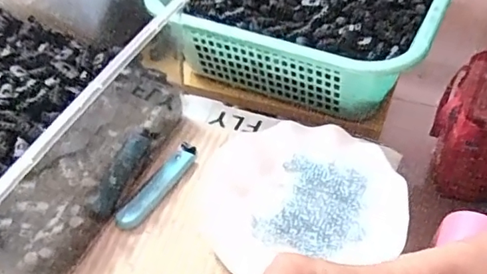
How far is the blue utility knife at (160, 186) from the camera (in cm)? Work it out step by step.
Edges: (195, 147), (119, 229)
Real size parallel to the image plane ≈ 10.7 cm
Size in pixels = sqrt((195 - 119)^2 + (229 - 147)^2) = 112 px
Focal length ≈ 510 px
Depth = focal length * real size / size in pixels = 510 * 10.7 / 112 = 48.7 cm
